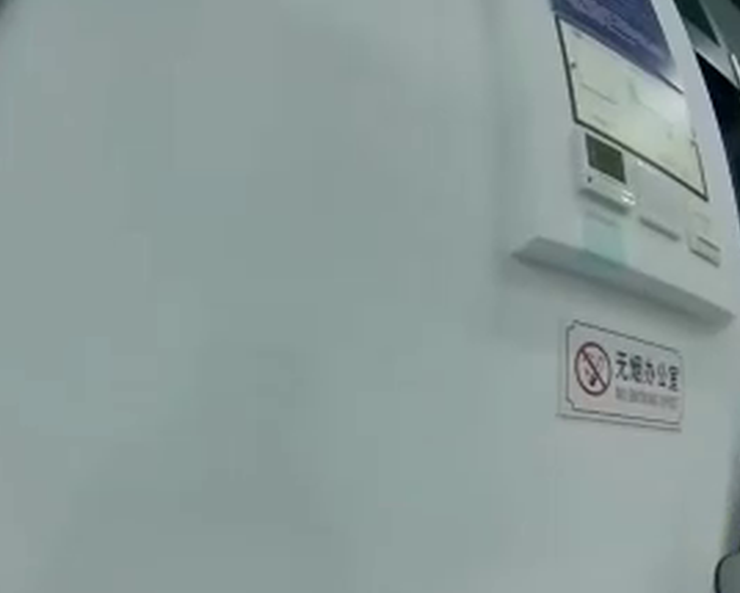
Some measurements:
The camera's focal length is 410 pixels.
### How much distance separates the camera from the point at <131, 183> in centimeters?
34.4

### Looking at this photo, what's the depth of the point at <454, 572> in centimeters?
34.7

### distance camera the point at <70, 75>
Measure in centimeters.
35.0

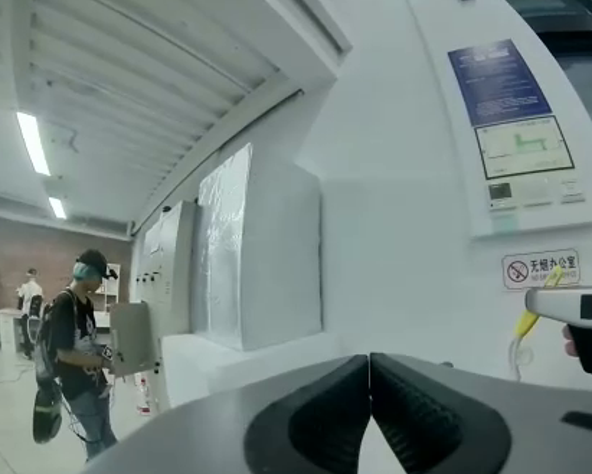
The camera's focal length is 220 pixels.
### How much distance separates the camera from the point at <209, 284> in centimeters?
80.8

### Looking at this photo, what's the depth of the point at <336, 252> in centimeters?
88.9

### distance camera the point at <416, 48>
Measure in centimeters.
77.9

